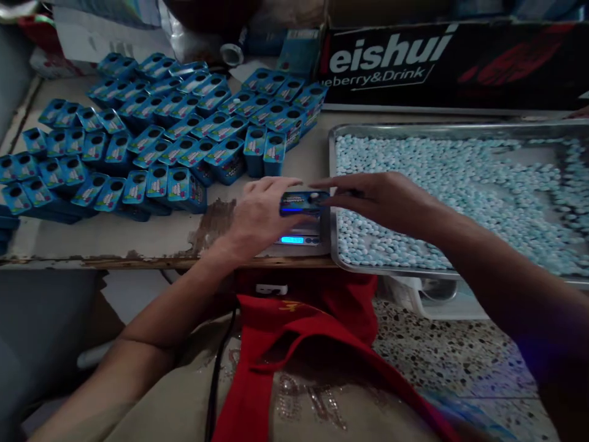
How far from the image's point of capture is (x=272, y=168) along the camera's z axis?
0.351 meters

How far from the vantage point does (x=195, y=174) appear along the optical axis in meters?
0.328

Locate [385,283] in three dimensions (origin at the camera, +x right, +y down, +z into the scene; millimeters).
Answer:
(419, 391, 1016)

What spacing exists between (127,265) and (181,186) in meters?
0.235

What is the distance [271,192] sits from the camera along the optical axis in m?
0.239

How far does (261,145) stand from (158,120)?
228 mm

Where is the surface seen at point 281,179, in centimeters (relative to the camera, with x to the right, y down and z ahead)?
(-1.8, -7.3, 26.2)

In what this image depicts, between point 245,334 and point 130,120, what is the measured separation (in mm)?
550

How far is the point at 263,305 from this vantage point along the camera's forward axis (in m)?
0.303

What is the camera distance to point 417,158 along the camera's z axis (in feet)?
1.528

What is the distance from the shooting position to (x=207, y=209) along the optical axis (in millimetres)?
385

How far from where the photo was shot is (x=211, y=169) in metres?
0.362

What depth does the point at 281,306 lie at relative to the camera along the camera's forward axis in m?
0.308

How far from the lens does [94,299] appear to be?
2.049 feet

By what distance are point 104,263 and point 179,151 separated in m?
0.322

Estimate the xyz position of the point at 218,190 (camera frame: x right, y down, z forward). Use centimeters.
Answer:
(-16.3, -8.8, 40.2)

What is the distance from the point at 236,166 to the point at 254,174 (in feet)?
0.162
